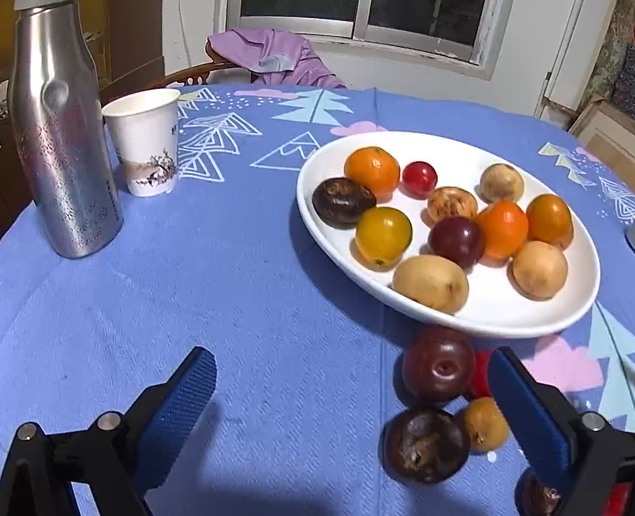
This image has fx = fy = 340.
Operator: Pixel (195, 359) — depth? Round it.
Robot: about 4 inches
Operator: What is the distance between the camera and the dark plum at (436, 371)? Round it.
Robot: about 6 inches
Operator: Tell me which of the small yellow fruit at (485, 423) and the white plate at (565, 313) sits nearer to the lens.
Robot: the small yellow fruit
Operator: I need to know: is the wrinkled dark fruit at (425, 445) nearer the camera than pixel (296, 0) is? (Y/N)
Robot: Y
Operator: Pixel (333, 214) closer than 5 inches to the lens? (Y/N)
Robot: N
